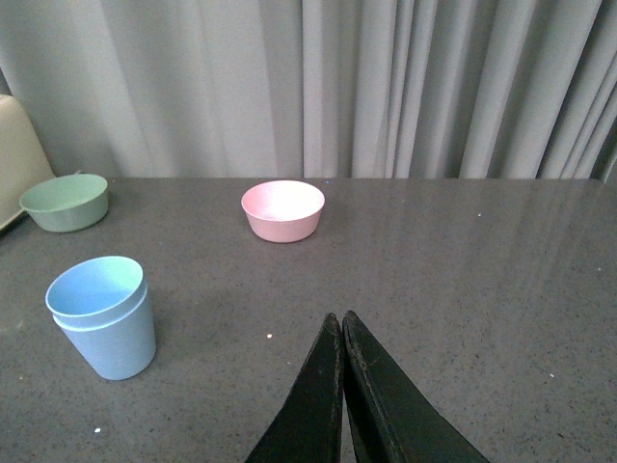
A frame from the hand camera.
Along the camera's viewing axis, the toaster @ (16, 159) is 603 millimetres out.
From the viewpoint of this photo, the spot at (314, 291) is 460 millimetres away.
The counter @ (463, 270) lies at roughly 493 millimetres from the camera.
The camera is separated from the pink bowl @ (281, 208) by 612 millimetres.
The toaster @ (16, 159) and the pink bowl @ (281, 208) are 428 millimetres apart.
The nested blue cups @ (102, 313) has a depth from the camera of 301 millimetres.
The actual distance between the spot at (314, 291) and the nested blue cups @ (102, 313) is close to 233 millimetres.
The depth of the spot at (497, 66) is 612 millimetres.
